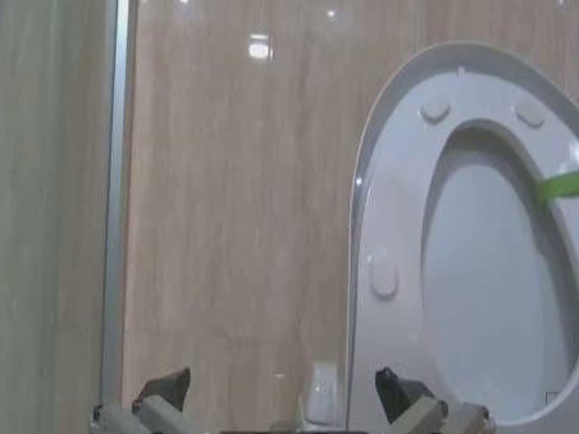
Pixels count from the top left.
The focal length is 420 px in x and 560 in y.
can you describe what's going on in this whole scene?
a white toilet seat and lid are raised against a glossy beige-brown wall with a streaky pattern. something bright green pokes in from the right edge, and a metallic strip runs up the left side. two sets of gripper fingers with dark tips show along the bottom.
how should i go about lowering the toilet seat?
hold it near its free edge and ease it down slowly so it doesn't slam.
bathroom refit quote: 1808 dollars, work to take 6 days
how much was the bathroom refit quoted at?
1808 dollars
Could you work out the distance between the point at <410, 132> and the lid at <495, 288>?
about 20.5 cm
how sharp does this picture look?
a bit soft and grainy
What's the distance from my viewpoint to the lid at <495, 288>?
about 59.7 cm
